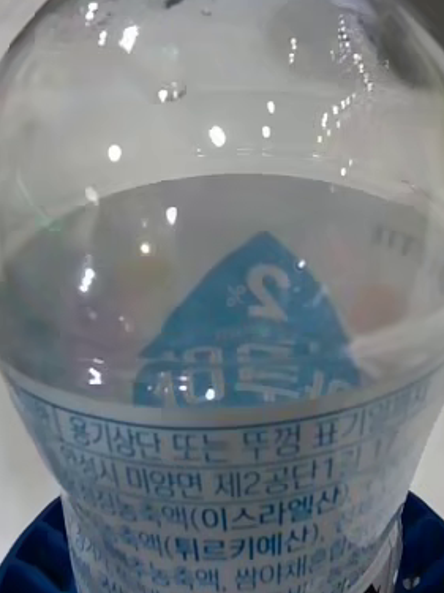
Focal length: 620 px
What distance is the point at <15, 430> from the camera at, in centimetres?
41.0
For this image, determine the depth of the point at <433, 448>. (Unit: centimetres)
30.2
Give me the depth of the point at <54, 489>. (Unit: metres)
0.373
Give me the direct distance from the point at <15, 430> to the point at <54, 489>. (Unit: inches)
2.3
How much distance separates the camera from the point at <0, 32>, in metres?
0.744
